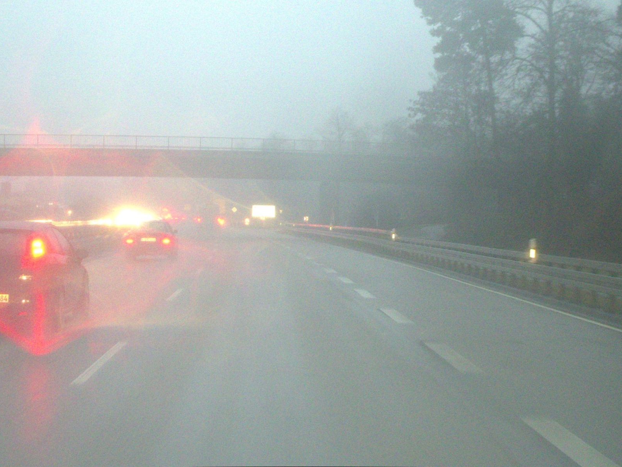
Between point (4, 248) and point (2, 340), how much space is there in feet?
3.42

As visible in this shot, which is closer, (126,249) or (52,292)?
(52,292)

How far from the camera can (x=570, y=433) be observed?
9553 mm

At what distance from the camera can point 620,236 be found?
47351 millimetres

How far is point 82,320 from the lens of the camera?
15.7 m

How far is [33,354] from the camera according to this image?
1521 cm

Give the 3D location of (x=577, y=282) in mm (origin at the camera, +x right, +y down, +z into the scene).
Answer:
(5994, 1101, 30003)

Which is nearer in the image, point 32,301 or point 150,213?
point 32,301

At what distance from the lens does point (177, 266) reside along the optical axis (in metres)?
43.9

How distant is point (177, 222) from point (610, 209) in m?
15.4

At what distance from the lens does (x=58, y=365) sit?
13.1 m

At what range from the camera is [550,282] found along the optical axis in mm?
30229

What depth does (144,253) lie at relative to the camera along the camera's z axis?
43933 millimetres

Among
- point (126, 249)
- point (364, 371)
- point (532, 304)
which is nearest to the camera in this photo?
point (364, 371)

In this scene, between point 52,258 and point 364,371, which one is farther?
point 52,258

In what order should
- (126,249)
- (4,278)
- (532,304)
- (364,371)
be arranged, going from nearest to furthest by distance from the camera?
(364,371) → (4,278) → (532,304) → (126,249)

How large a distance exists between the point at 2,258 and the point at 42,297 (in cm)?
64

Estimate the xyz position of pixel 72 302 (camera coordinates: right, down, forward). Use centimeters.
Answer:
(-275, 79, 1534)

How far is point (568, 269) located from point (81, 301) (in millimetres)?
16842

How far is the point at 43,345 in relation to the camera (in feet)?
49.7

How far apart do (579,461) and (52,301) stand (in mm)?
8365

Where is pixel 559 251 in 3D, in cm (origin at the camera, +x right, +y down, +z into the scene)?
(562, 41, 3018)

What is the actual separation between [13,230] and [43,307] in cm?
97
